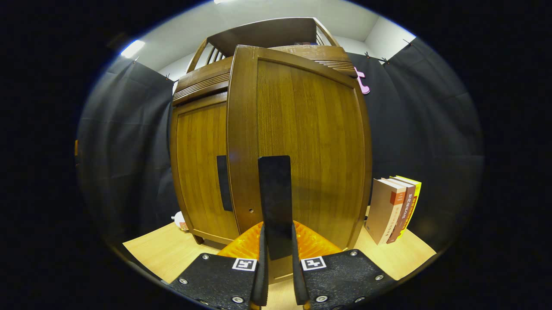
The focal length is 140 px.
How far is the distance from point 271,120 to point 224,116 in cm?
20.4

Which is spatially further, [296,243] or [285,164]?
[285,164]

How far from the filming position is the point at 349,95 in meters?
0.22

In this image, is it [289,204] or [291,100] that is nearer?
[289,204]

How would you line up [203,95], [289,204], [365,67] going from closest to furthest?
[289,204]
[203,95]
[365,67]

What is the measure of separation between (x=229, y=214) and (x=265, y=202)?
0.901ft

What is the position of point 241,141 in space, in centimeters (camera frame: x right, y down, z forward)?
(-3.9, -2.0, 14.6)

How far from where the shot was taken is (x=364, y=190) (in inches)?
9.71

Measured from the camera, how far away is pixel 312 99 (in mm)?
189

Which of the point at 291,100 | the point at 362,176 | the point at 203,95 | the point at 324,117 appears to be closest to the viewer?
the point at 291,100

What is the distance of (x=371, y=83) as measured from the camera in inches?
29.34

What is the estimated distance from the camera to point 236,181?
0.462 feet

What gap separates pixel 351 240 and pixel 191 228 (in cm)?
52.2

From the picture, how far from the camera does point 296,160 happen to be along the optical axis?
0.18 metres

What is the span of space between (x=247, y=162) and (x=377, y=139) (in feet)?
3.21

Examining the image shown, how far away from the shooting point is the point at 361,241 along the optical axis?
41.9 centimetres

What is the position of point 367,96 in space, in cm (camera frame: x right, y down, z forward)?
(67.0, -52.3, 76.5)

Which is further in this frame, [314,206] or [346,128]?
[346,128]

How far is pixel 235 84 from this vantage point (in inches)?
5.39

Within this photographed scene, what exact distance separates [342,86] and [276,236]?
0.977 feet

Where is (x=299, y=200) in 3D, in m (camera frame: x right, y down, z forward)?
(0.031, 0.068, 0.182)

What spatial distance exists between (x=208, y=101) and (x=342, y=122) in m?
0.34

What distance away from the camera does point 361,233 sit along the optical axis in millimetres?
477
